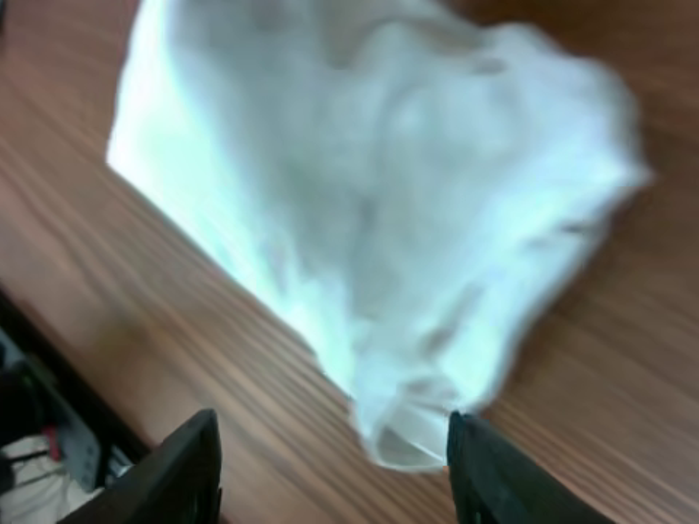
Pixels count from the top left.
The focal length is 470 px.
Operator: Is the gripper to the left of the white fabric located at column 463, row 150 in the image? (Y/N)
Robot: Y
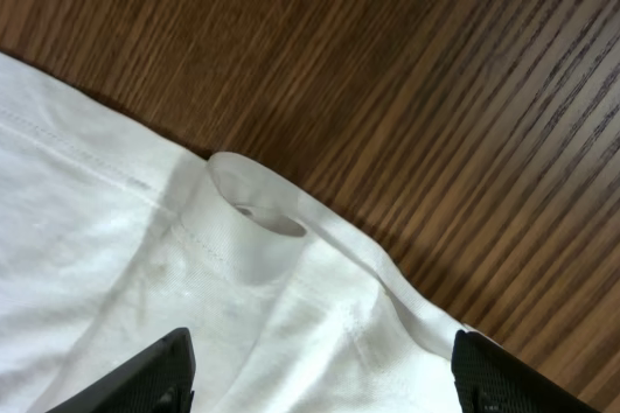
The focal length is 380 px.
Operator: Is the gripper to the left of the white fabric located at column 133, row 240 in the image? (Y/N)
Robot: N
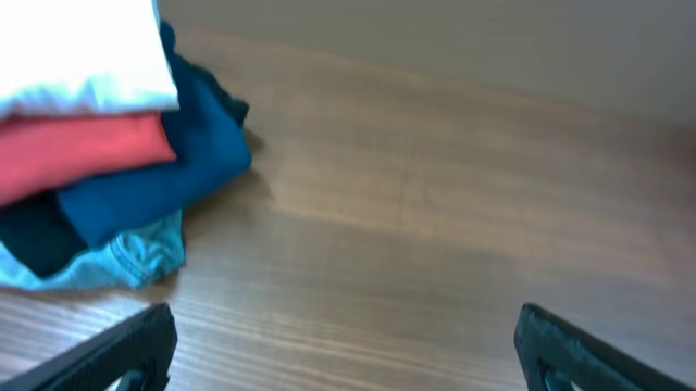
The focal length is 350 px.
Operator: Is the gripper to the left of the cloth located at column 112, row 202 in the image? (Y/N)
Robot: N
